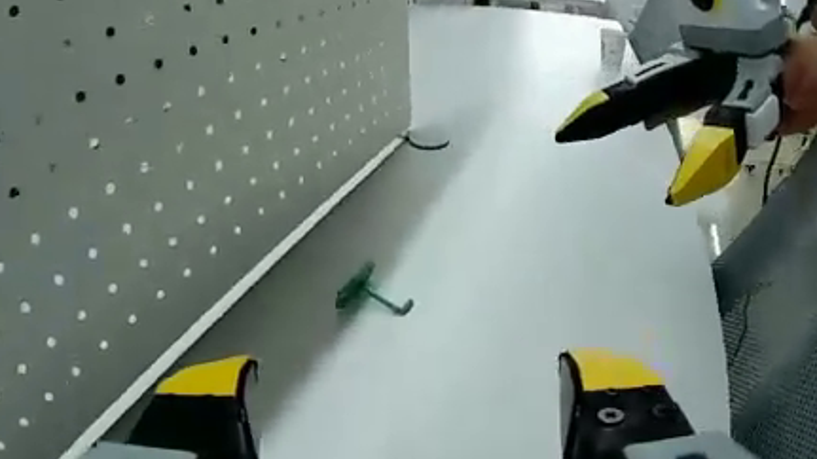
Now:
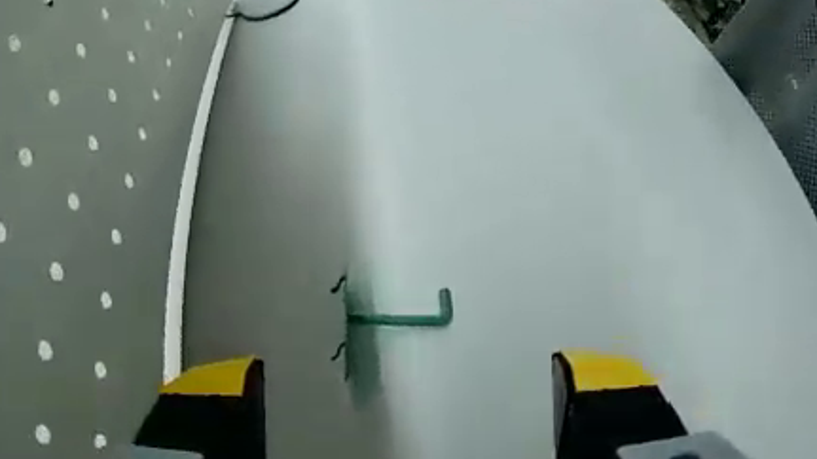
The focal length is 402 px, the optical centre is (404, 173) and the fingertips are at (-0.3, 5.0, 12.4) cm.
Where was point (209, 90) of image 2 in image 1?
[350, 185]
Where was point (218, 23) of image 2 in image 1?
[388, 139]
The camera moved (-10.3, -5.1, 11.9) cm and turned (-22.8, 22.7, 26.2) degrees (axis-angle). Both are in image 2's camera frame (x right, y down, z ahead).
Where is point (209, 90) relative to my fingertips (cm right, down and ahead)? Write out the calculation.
Same point in image 1: (350, 185)
Lens distortion: too large to triangulate
Depth ≈ 23.3 cm
Right of the camera ≈ -12.5 cm
Down from the camera ≈ -5.3 cm
From the fingertips = (right, down, depth) − fingertips = (-12.5, -5.3, 23.3) − (-0.3, 5.0, 12.4) = (-12.2, -10.3, 10.9) cm
Between the fingers? no
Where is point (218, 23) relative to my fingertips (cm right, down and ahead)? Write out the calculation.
Same point in image 1: (388, 139)
Lens distortion: too large to triangulate
Depth ≈ 26.1 cm
Right of the camera ≈ -13.8 cm
Down from the camera ≈ -11.1 cm
From the fingertips = (right, down, depth) − fingertips = (-13.8, -11.1, 26.1) − (-0.3, 5.0, 12.4) = (-13.5, -16.1, 13.7) cm
Between the fingers? no
